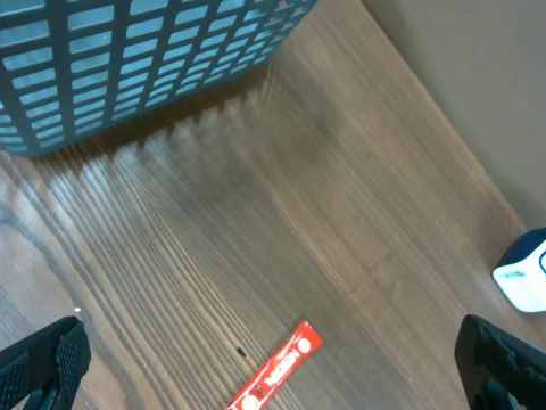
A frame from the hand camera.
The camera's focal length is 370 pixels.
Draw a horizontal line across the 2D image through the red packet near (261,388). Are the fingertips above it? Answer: yes
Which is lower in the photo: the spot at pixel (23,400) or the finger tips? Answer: the spot at pixel (23,400)
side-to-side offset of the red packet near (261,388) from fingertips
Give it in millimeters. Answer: 12 mm left
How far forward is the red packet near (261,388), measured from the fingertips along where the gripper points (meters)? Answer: 0.19 m
